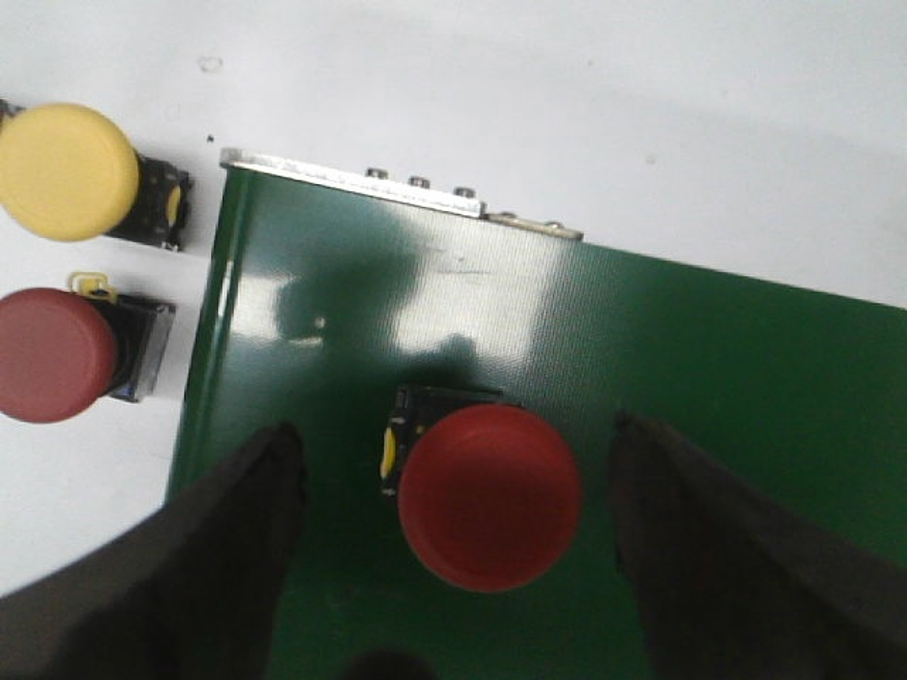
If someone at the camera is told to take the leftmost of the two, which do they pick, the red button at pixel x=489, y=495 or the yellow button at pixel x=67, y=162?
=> the yellow button
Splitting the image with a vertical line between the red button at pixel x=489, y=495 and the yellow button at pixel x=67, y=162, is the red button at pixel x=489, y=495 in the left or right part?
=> right
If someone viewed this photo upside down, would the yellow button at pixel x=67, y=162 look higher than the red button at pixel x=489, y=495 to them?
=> no
